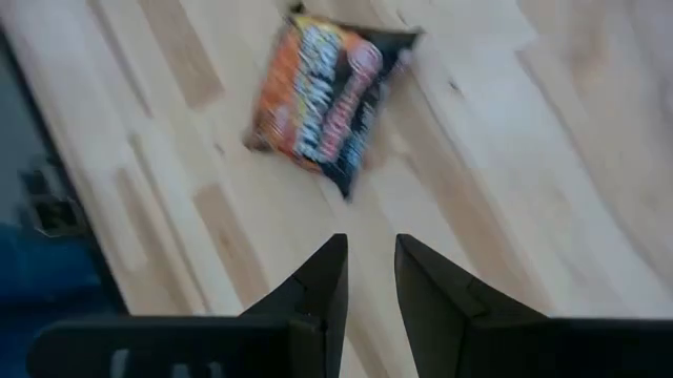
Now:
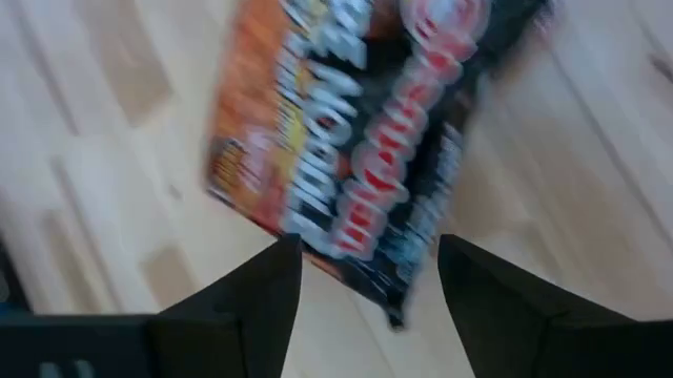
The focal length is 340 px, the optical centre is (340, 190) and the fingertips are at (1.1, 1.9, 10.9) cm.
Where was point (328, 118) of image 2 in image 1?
[317, 101]
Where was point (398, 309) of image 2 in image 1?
[347, 188]
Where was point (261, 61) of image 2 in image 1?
[286, 75]
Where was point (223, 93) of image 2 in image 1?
[265, 89]
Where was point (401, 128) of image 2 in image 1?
[348, 103]
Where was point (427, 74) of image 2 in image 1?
[358, 83]
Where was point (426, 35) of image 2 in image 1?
[357, 67]
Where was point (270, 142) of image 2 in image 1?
[288, 111]
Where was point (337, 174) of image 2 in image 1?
[320, 124]
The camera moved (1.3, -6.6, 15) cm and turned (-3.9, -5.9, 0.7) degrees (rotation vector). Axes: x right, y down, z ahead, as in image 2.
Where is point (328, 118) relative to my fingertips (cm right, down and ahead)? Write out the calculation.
Same point in image 1: (317, 101)
Lens distortion: small
Without the rotation = (317, 101) rotated by (3.9, 5.9, -0.7) degrees = (351, 76)
Disparity in y = 76 − 118 = -42 px
Pixels from centre = 76 − 190 = -114 px
Depth = (focal length × move down − pixels from centre × move ahead) / disparity = (340 × (-6.6) − (-114) × 15) / (-42) = (-2244 − (-1710)) / (-42) = -534 / (-42) = 12.7 cm
Right of the camera = (x − centre x) × depth / focal length = (328 − 340) × 12.7 / 340 = -0.4 cm
Down from the camera = (y − centre y) × depth / focal length = (118 − 190) × 12.7 / 340 = -2.7 cm
Offset = (right, down, depth) − fingertips = (-0.4, -2.7, 12.7) − (1.1, 1.9, 10.9) = (-1.5, -4.6, 1.8) cm
Between the fingers? no
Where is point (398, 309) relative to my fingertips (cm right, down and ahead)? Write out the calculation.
Same point in image 1: (347, 188)
Lens distortion: small
Without the rotation = (347, 188) rotated by (3.9, 5.9, -0.7) degrees = (382, 164)
Disparity in y = 164 − 309 = -145 px
Pixels from centre = 164 − 190 = -26 px
Depth = (focal length × move down − pixels from centre × move ahead) / disparity = (340 × (-6.6) − (-26) × 15) / (-145) = (-2244 − (-390)) / (-145) = -1854 / (-145) = 12.8 cm
Right of the camera = (x − centre x) × depth / focal length = (398 − 340) × 12.8 / 340 = 2.2 cm
Down from the camera = (y − centre y) × depth / focal length = (309 − 190) × 12.8 / 340 = 4.5 cm
Offset = (right, down, depth) − fingertips = (2.2, 4.5, 12.8) − (1.1, 1.9, 10.9) = (1.1, 2.6, 1.9) cm
Between the fingers? no
